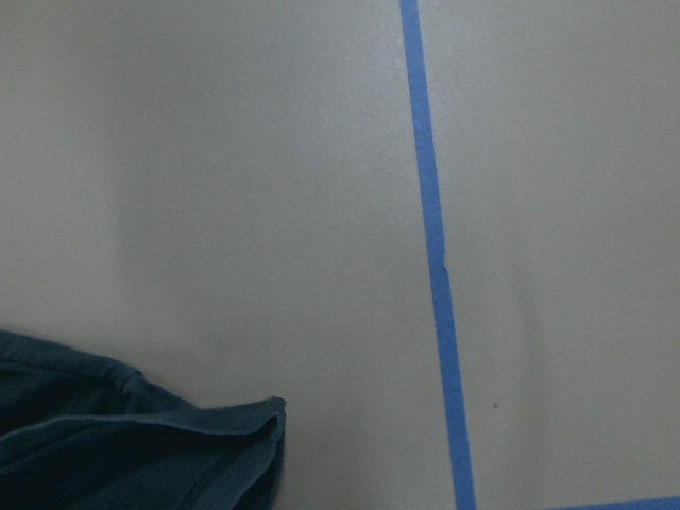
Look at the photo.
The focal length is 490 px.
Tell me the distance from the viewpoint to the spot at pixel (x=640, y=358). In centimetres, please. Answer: about 25.2 centimetres
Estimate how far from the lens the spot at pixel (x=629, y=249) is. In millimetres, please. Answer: about 261 millimetres
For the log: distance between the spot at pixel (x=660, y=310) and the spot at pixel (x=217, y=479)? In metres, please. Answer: about 0.241 metres
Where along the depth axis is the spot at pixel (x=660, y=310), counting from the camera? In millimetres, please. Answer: about 255 millimetres
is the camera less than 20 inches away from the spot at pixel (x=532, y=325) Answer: yep
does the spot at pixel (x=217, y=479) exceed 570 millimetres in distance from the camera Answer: nope
